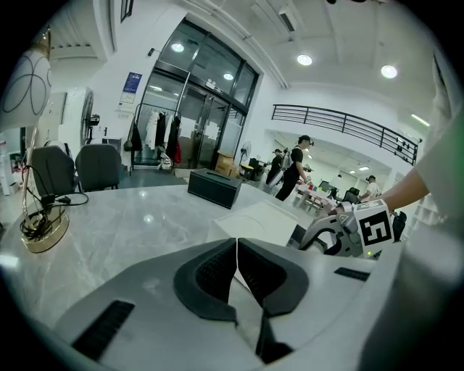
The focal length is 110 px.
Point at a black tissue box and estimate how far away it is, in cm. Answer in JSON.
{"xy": [214, 188], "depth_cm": 40.9}
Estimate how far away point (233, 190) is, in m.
0.393
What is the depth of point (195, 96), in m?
2.439
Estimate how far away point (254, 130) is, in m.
4.142
